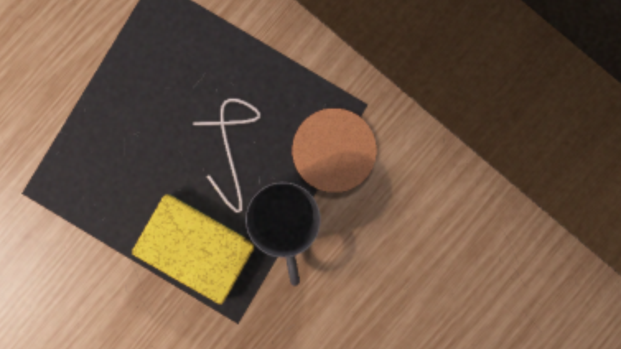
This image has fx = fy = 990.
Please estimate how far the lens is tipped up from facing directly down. 2 deg.
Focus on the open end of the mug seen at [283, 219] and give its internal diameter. 7 centimetres.
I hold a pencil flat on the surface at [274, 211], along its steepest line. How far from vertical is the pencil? 90 deg.
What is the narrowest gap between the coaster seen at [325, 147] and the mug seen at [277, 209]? 1 centimetre.
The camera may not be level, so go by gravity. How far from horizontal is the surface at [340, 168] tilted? 0 deg.
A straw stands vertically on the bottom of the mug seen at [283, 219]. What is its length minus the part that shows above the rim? 9 centimetres.
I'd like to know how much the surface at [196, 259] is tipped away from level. 0 deg.
